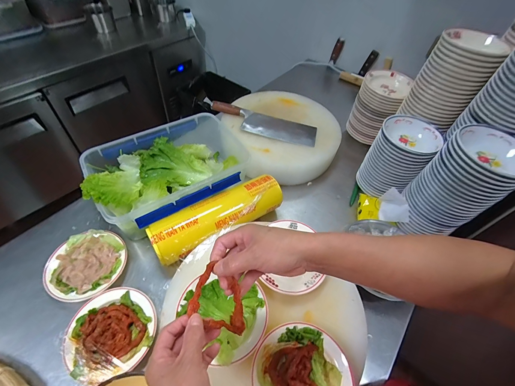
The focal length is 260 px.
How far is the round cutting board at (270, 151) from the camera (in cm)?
85.6
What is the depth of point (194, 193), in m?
0.61
